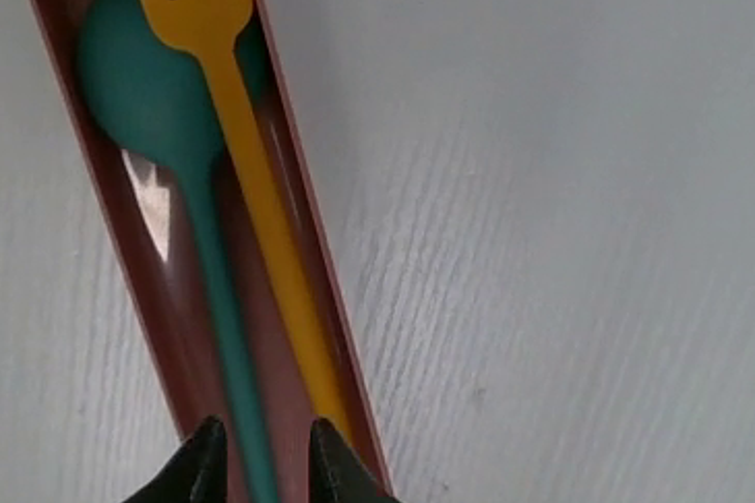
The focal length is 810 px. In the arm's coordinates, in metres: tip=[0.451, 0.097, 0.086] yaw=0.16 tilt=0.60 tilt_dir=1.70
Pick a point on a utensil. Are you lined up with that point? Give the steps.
Utensil: at (197, 1)
Going straight down, the gripper lands at: (264, 339)
Error right in the image ~ -0.014 m
Error up in the image ~ 0.077 m
Image right, in the arm's axes = (cos(yaw), sin(yaw)) = (cos(0.16), sin(0.16)) = (0.987, 0.159)
Image up, in the arm's axes = (-sin(yaw), cos(yaw)) = (-0.159, 0.987)
Move = error right * image right + error up * image up = -0.014 * (0.987, 0.159) + 0.077 * (-0.159, 0.987) = (-0.026, 0.074) m
Goal = tip + move = (0.451, 0.097) + (-0.026, 0.074) = (0.425, 0.171) m
Length of the move = sqrt((-0.026)**2 + 0.074**2) = 0.078 m
Lined up (within 0.02 m)? 0.078 >= 0.02, so no
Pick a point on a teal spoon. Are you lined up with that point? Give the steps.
Teal spoon: at (145, 92)
Going straight down, the gripper lands at: (264, 339)
Error right in the image ~ -0.026 m
Error up in the image ~ 0.060 m
Image right, in the arm's axes = (cos(yaw), sin(yaw)) = (cos(0.16), sin(0.16)) = (0.987, 0.159)
Image up, in the arm's axes = (-sin(yaw), cos(yaw)) = (-0.159, 0.987)
Move = error right * image right + error up * image up = -0.026 * (0.987, 0.159) + 0.060 * (-0.159, 0.987) = (-0.035, 0.055) m
Goal = tip + move = (0.451, 0.097) + (-0.035, 0.055) = (0.416, 0.152) m
Length of the move = sqrt((-0.035)**2 + 0.055**2) = 0.065 m
Lined up (within 0.02 m)? 0.065 >= 0.02, so no
